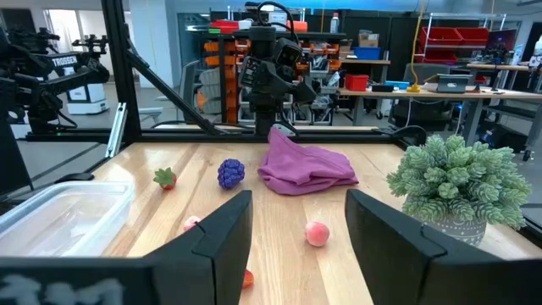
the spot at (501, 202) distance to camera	30.2 centimetres
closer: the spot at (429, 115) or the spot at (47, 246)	the spot at (47, 246)
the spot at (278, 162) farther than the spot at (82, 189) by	16.7 centimetres
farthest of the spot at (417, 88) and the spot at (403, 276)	the spot at (417, 88)
